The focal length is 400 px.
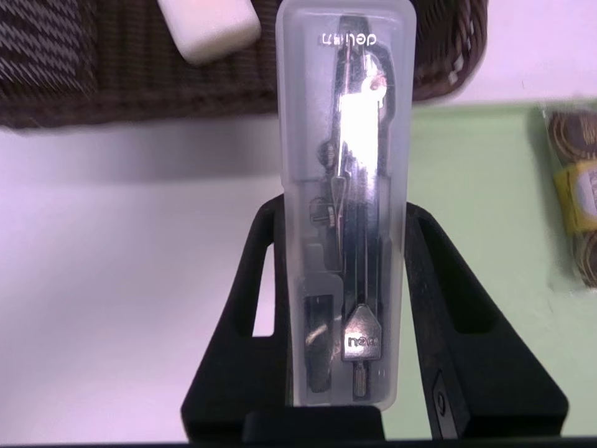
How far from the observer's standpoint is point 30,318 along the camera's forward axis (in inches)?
12.42

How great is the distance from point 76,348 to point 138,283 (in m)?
0.068

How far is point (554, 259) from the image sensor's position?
0.267 m

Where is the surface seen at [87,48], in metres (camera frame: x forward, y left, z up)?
(0.313, 0.162, 0.135)

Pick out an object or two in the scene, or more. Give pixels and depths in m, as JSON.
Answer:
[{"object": "white soap block", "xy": [208, 25], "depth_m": 0.277}, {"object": "slim grey case", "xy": [346, 205], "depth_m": 0.137}]

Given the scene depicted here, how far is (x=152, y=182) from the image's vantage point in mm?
318

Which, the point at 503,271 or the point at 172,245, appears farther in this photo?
the point at 172,245

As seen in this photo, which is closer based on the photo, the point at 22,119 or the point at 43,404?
the point at 22,119

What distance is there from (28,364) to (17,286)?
2.41 inches

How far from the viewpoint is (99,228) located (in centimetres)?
31.8

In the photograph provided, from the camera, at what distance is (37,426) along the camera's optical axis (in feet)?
0.993

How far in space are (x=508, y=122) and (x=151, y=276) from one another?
0.944ft

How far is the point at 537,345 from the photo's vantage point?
262 millimetres

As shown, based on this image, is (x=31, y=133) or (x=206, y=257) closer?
(x=206, y=257)

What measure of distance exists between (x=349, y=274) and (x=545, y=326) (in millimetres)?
198

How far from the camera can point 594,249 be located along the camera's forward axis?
9.44 inches

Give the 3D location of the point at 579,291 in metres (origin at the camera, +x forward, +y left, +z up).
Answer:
(0.262, -0.191, -0.046)

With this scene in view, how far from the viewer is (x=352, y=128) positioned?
13.3cm
